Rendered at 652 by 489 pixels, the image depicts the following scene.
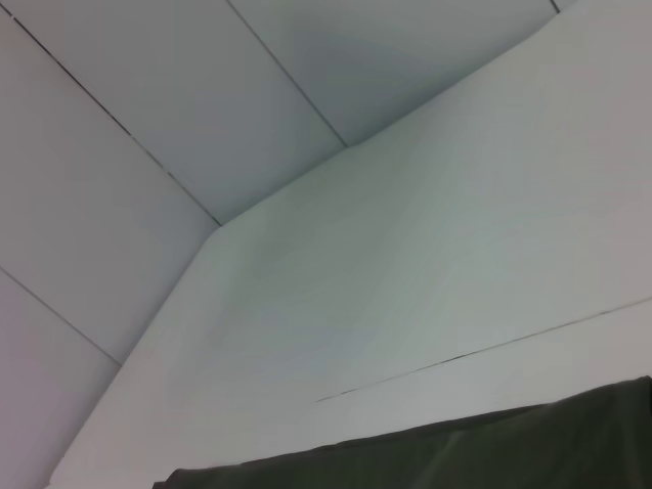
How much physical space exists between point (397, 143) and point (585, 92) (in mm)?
323

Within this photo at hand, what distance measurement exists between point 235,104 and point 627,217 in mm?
783

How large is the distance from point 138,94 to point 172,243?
0.953 ft

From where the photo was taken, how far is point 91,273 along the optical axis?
3.601 feet

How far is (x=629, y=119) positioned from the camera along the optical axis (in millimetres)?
546

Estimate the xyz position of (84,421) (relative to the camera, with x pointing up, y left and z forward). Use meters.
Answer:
(-0.286, 0.388, 1.010)

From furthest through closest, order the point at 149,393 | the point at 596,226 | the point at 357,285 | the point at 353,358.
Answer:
the point at 149,393 > the point at 357,285 > the point at 353,358 > the point at 596,226

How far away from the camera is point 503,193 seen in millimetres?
600

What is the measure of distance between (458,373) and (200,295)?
67.5 cm

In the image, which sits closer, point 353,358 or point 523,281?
point 523,281

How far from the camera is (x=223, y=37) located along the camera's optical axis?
1018 millimetres

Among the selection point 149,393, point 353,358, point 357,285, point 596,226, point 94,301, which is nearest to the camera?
point 596,226

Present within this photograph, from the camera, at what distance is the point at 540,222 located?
0.52m

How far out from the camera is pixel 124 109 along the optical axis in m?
1.19

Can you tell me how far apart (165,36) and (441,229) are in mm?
660

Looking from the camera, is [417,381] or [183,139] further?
[183,139]

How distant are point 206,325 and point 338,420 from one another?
17.63 inches

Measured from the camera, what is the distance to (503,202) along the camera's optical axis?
0.59m

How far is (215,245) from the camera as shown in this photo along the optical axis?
4.033 feet

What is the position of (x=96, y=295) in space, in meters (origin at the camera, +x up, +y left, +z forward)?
(-0.089, 0.400, 1.093)

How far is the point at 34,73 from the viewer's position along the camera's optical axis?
44.09 inches

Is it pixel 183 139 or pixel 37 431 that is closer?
pixel 37 431

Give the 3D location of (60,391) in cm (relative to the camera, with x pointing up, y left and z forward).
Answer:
(-23.4, 42.2, 100.0)
